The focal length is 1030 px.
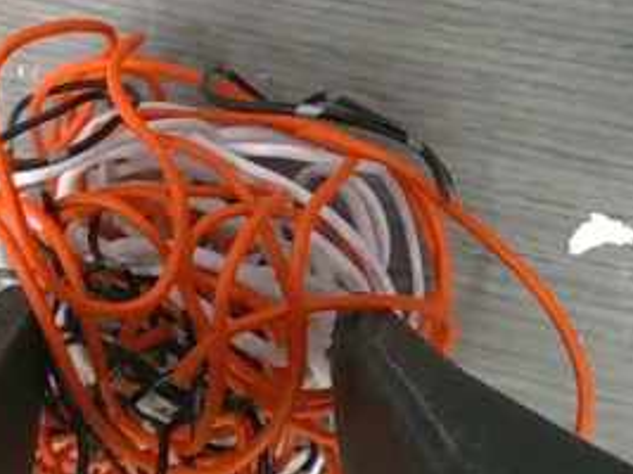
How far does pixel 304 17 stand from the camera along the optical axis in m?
0.18

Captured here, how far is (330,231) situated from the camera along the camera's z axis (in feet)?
0.49

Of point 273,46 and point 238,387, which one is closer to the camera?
point 238,387

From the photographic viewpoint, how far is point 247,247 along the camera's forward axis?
0.14 metres

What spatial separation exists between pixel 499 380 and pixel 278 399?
0.06m

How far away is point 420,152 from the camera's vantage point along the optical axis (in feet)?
0.58

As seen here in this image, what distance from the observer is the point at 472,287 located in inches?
7.22

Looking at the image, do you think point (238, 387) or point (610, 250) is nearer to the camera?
point (238, 387)

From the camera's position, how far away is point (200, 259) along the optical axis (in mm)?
138

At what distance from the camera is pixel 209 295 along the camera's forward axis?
0.14 meters

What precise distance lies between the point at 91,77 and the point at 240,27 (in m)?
0.03

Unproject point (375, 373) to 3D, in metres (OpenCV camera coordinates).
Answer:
(0.006, 0.015, 0.117)

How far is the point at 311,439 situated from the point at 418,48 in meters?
0.07

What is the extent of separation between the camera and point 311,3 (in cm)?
17.7

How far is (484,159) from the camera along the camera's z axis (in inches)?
7.04

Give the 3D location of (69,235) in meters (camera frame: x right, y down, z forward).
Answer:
(-0.034, 0.000, 0.140)

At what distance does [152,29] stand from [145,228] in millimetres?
58

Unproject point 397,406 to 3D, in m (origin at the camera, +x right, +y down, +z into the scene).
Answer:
(0.008, 0.017, 0.105)

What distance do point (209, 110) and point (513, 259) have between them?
0.192 feet

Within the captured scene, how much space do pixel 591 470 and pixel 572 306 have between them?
0.321 ft
